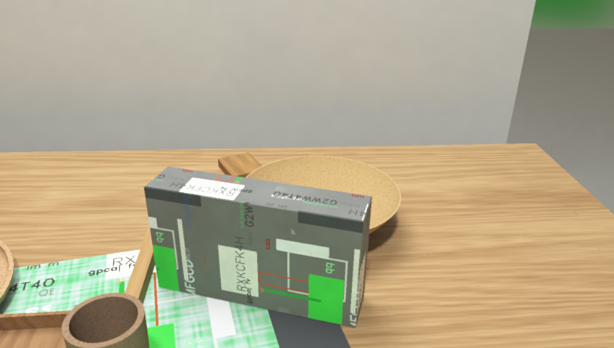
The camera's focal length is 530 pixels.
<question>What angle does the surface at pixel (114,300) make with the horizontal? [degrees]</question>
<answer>88</answer>
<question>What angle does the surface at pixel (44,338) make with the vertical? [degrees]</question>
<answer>90</answer>
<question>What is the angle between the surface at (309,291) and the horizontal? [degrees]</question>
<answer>90</answer>
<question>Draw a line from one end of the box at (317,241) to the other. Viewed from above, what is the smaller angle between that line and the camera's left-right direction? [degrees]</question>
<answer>16</answer>
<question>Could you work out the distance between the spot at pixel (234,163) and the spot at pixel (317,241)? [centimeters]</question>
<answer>28.7</answer>
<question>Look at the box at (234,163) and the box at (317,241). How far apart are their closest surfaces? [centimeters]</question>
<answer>15.6</answer>
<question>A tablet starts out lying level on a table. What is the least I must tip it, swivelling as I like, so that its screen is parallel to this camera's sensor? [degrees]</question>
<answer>62</answer>
